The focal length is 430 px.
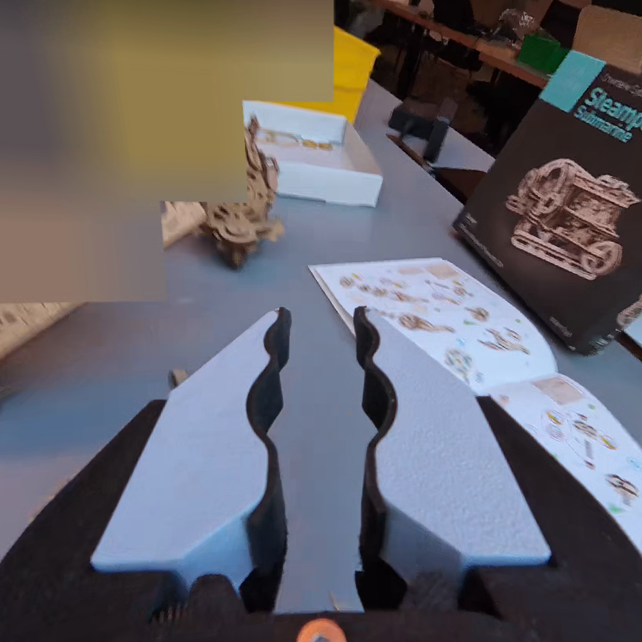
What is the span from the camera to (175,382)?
0.796 ft

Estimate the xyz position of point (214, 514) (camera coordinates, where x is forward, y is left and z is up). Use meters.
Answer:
(0.068, 0.017, -0.032)

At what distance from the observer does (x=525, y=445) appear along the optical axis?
0.080m

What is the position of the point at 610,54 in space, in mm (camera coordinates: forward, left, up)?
(1836, -1203, 1093)

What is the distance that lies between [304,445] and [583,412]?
0.628 ft

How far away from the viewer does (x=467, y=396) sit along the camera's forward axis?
0.093m

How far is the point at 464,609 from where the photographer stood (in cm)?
6.2

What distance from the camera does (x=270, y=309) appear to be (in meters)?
0.314

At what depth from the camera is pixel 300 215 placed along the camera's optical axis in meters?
0.431

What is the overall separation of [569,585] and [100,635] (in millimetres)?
63

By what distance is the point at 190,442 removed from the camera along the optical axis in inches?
3.24

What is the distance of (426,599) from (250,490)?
0.032 metres

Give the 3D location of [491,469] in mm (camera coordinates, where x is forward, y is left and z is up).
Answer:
(75, -31, -27)

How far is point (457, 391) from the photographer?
95 millimetres

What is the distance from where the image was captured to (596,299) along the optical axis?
31.8cm
